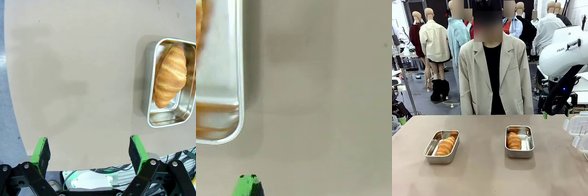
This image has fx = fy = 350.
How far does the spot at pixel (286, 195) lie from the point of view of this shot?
about 37.9 centimetres
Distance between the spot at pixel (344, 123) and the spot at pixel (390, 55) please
about 8.0 centimetres
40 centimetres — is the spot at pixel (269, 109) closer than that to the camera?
yes
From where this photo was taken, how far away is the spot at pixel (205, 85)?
about 33.6 centimetres
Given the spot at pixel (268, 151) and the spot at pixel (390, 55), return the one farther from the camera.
the spot at pixel (268, 151)
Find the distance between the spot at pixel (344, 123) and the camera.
about 33.1 centimetres
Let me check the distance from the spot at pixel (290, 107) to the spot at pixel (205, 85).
about 8.6 centimetres
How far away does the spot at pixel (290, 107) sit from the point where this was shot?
about 33.2 centimetres
